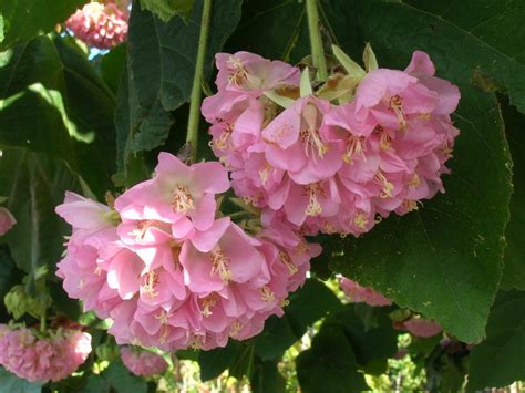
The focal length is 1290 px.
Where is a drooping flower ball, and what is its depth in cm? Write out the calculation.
Position in the image: (178, 261)
Edges: (68, 244), (300, 283)
Size in the image = √((300 - 68)² + (283 - 244)²) = 235 px
Real size ≈ 10.4 cm
Depth = focal length × real size / size in the image = 1290 × 10.4 / 235 = 57.1 cm
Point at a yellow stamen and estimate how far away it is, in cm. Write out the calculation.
Position in the image: (398, 110)
Edges: (393, 95), (404, 130)
Size in the image = √((404 - 393)² + (130 - 95)²) = 37 px
Real size ≈ 1.6 cm
Depth = focal length × real size / size in the image = 1290 × 1.6 / 37 = 55.8 cm
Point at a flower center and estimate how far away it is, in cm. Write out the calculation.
Position in the image: (311, 133)
Edges: (307, 105), (314, 157)
Size in the image = √((314 - 307)² + (157 - 105)²) = 52 px
Real size ≈ 2.3 cm
Depth = focal length × real size / size in the image = 1290 × 2.3 / 52 = 57.1 cm
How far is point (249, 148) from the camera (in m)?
0.56
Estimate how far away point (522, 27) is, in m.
0.64
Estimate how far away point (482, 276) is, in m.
0.63
